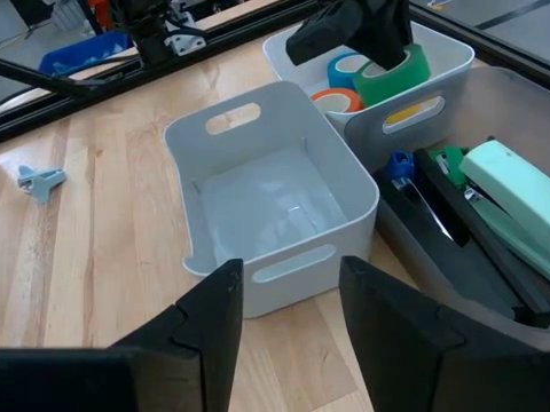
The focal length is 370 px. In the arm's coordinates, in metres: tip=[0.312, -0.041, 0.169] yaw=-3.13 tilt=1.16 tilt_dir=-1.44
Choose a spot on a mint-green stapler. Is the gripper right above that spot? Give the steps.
Mint-green stapler: pixel (549, 228)
Going straight down, the gripper lands: below the picture
Offset right in the picture ≈ 0.146 m
Offset up in the picture ≈ 0.091 m
Picture right, in the arm's axes = (cos(yaw), sin(yaw)) = (cos(-3.13), sin(-3.13)) = (-1.000, -0.012)
Picture up, in the arm's axes = (-sin(yaw), cos(yaw)) = (0.012, -1.000)
Move = offset right × picture right + offset up × picture up = 0.146 × (-1.000, -0.012) + 0.091 × (0.012, -1.000) = (-0.145, -0.093) m
Target = tip + move = (0.312, -0.041) + (-0.145, -0.093) = (0.167, -0.134) m
Length of the move = √((-0.145)² + (-0.093)²) = 0.172 m
Lined up (within 0.02 m)? 0.172 ≥ 0.02, so no
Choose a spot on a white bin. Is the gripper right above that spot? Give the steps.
White bin: pixel (280, 189)
Going straight down, the gripper lands: below the picture
Offset right in the picture ≈ -0.029 m
Offset up in the picture ≈ 0.216 m
Picture right, in the arm's axes = (cos(yaw), sin(yaw)) = (cos(-3.13), sin(-3.13)) = (-1.000, -0.012)
Picture up, in the arm's axes = (-sin(yaw), cos(yaw)) = (0.012, -1.000)
Move = offset right × picture right + offset up × picture up = -0.029 × (-1.000, -0.012) + 0.216 × (0.012, -1.000) = (0.032, -0.216) m
Target = tip + move = (0.312, -0.041) + (0.032, -0.216) = (0.344, -0.257) m
Length of the move = √(0.032² + (-0.216)²) = 0.218 m
Lined up (within 0.02 m)? 0.218 ≥ 0.02, so no
